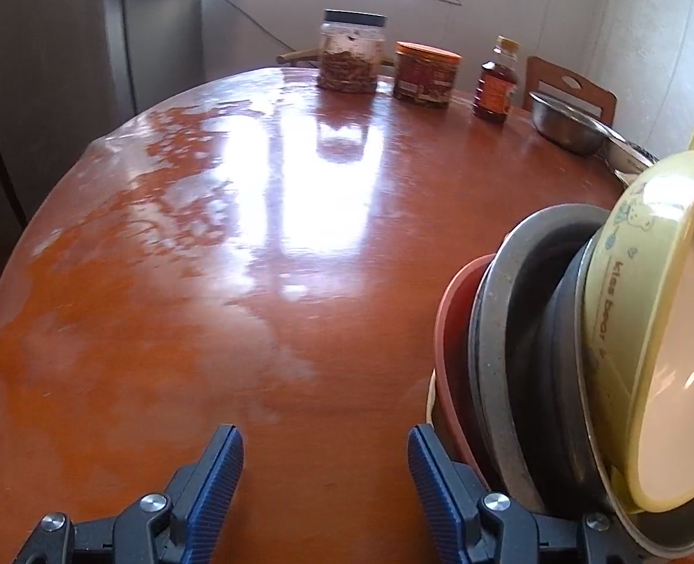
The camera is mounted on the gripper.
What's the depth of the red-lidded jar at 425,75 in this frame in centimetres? About 47.8 cm.
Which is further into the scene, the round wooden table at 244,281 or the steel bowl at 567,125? The steel bowl sits farther back.
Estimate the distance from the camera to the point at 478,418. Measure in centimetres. Roughly 9.5 cm from the viewpoint.
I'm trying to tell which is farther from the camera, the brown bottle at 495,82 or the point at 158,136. Farther: the brown bottle at 495,82
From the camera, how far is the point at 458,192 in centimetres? Around 30.7 cm.
